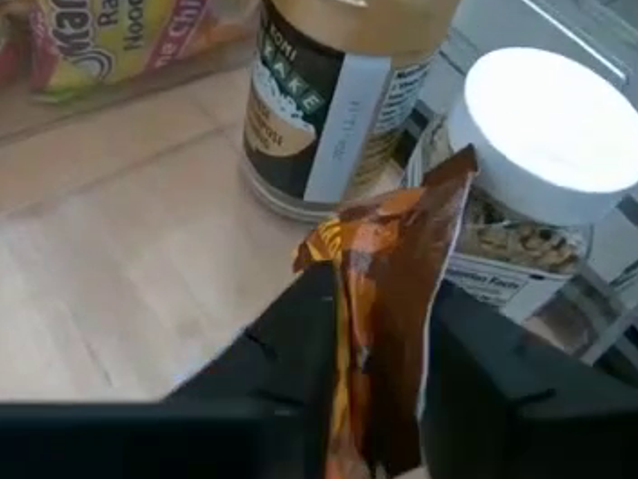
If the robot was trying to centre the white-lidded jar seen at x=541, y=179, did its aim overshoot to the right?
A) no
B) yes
A
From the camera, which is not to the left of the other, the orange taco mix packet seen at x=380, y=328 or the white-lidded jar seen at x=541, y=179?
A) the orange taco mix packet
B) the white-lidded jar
B
